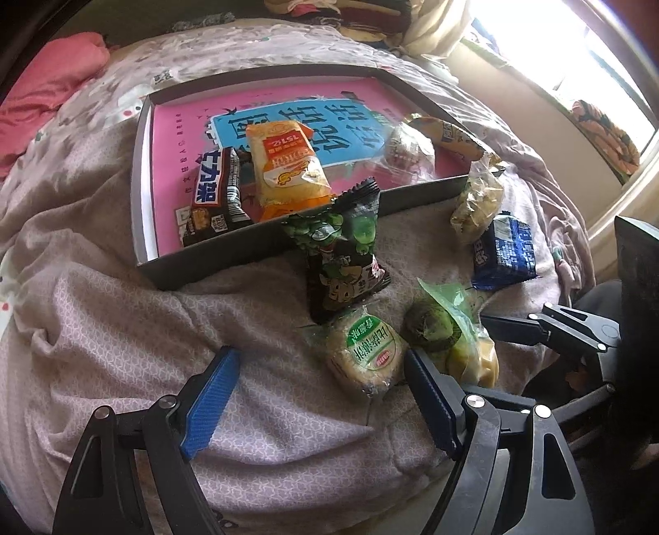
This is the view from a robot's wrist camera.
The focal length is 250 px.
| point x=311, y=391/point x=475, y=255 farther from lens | point x=475, y=255 |
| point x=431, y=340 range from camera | 11.9 cm |
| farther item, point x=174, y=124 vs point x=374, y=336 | point x=174, y=124 |
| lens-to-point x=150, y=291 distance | 9.8 cm |
